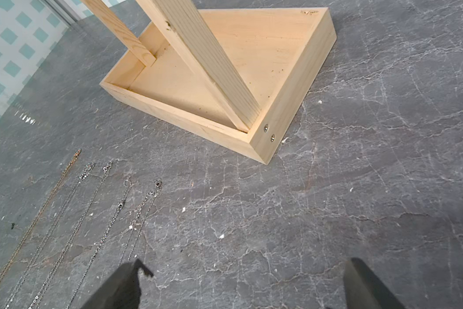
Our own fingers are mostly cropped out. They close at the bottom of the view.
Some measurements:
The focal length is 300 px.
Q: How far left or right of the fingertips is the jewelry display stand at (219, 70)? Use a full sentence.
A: Laterally, the jewelry display stand lies away from the gripper tips by 0.017 meters left.
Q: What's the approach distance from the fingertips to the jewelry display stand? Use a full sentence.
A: Counting only the direction the gripper points, the jewelry display stand is ahead of the jaw tips by 0.138 meters.
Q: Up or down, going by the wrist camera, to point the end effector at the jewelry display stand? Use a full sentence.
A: From the wrist cam's viewpoint, getting the tool on the jewelry display stand means going up.
